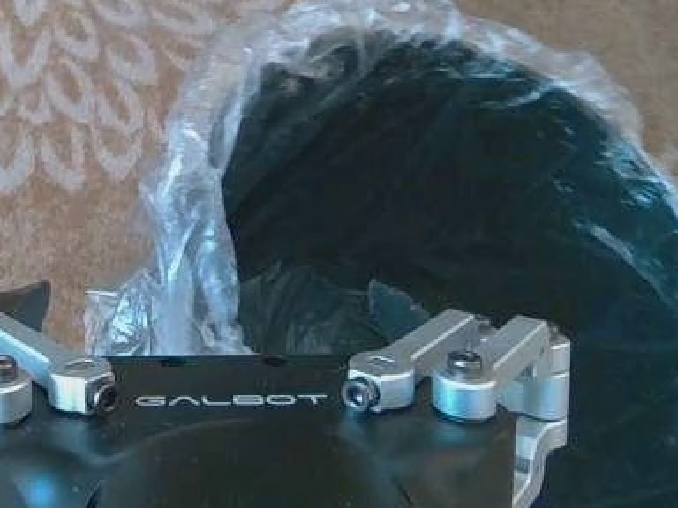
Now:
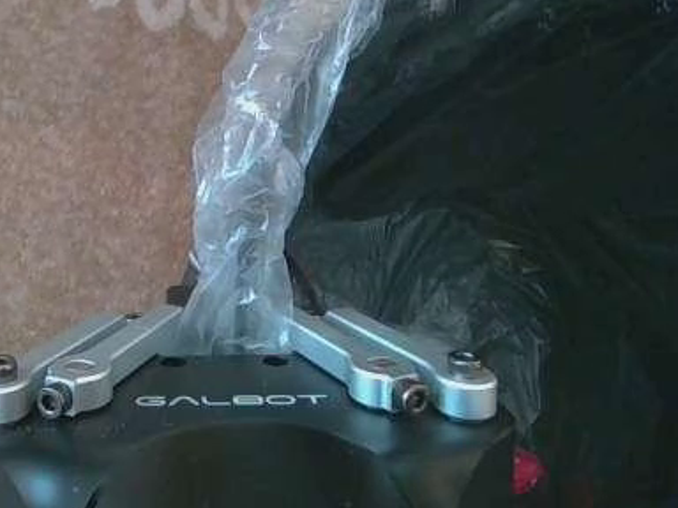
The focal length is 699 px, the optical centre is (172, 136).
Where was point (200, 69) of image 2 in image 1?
[58, 230]
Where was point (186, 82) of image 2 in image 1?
[43, 247]
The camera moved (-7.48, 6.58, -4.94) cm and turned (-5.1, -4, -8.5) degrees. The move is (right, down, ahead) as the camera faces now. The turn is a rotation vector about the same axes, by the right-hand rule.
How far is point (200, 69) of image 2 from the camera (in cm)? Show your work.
Match in image 1: (58, 230)
Lens distortion: small
With the camera's turn undone = (58, 230) rotated by (5.1, 4, 8.5) degrees = (100, 153)
Shift in x = 100 - 200 = -100 px
Pixels from centre = 100 - 172 = -72 px
Depth = (focal length * move right - pixels from centre * move ahead) / shift = (699 * (-7.48) - (-72) * (-4.94)) / (-100) = (-5228.52 - 355.68) / (-100) = -5584.2 / (-100) = 55.8 cm
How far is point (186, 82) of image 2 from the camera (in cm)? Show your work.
Match in image 1: (43, 247)
Lens distortion: small
With the camera's turn undone = (43, 247) rotated by (5.1, 4, 8.5) degrees = (84, 167)
Shift in x = 84 - 186 = -102 px
Pixels from centre = 84 - 172 = -88 px
Depth = (focal length * move right - pixels from centre * move ahead) / shift = (699 * (-7.48) - (-88) * (-4.94)) / (-102) = (-5228.52 - 434.72) / (-102) = -5663.24 / (-102) = 55.5 cm
